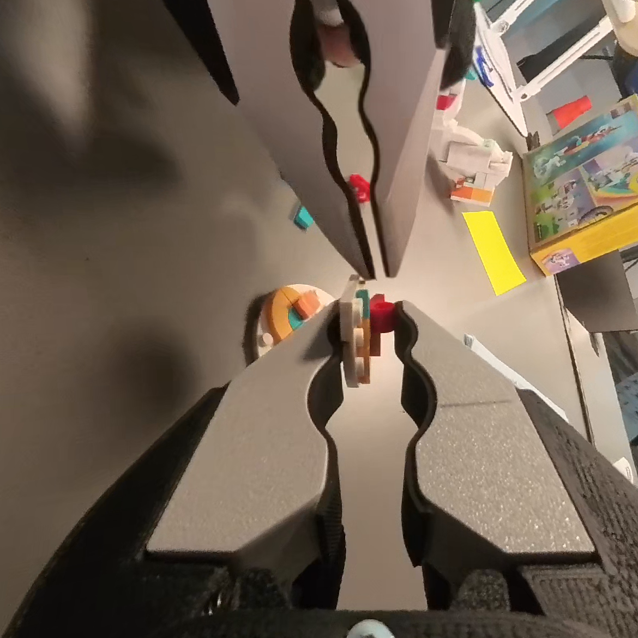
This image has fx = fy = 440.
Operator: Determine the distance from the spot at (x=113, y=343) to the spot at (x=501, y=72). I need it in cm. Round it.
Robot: My estimate is 70cm.
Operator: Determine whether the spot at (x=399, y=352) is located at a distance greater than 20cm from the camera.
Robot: No.
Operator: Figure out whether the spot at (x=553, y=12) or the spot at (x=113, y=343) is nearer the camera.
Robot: the spot at (x=113, y=343)
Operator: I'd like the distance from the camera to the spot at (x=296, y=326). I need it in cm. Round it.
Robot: The camera is 18cm from the spot at (x=296, y=326).
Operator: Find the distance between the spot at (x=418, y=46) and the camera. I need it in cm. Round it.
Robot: 12cm or so.
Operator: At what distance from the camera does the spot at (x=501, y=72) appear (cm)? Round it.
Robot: Around 63cm.
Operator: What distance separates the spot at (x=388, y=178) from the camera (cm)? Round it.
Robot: Around 13cm.
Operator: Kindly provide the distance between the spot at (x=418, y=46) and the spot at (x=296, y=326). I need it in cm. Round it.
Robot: Close to 11cm.
